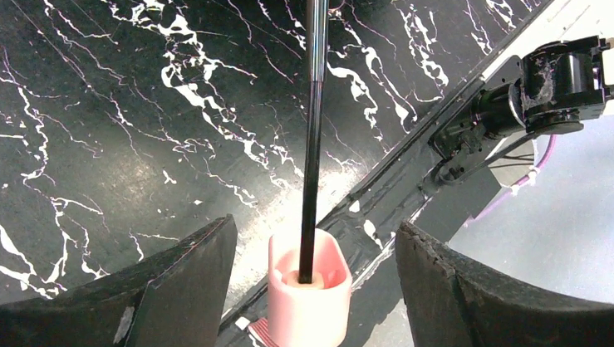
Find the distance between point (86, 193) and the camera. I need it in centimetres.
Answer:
~31.7 cm
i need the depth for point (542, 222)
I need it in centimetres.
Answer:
~48.0 cm
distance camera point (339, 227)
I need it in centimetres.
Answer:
~38.9 cm
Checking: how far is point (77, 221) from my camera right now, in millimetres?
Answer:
~313 mm
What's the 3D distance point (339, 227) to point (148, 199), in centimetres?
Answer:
~19.2 cm
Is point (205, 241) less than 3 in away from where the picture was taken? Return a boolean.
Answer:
false
